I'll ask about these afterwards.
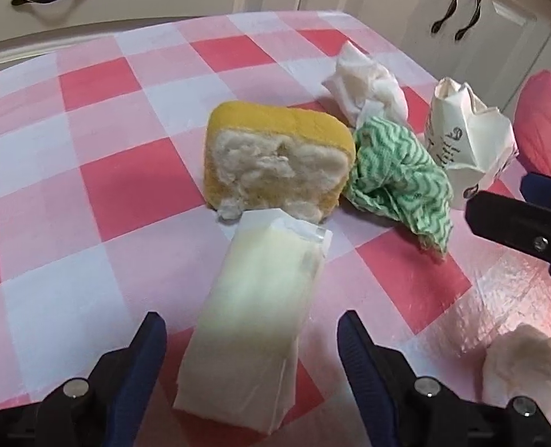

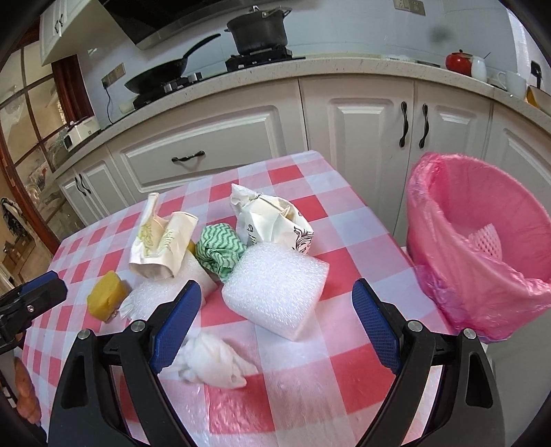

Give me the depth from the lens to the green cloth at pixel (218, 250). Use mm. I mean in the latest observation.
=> 213mm
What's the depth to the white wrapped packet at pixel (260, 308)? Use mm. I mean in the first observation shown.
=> 127mm
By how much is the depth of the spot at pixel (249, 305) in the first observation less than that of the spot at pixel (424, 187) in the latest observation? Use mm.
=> 45mm
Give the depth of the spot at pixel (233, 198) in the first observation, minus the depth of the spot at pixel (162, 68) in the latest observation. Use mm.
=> -397mm
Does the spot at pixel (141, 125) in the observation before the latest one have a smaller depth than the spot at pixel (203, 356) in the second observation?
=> no
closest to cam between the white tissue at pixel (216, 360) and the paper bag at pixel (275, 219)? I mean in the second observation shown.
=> the white tissue
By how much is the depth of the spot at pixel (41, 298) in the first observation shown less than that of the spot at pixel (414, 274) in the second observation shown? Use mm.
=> 53mm
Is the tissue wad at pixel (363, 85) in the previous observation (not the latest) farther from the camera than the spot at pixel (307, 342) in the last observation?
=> yes
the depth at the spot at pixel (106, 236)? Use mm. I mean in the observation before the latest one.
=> 159mm
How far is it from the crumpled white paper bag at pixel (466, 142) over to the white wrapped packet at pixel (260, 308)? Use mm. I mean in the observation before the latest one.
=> 155mm
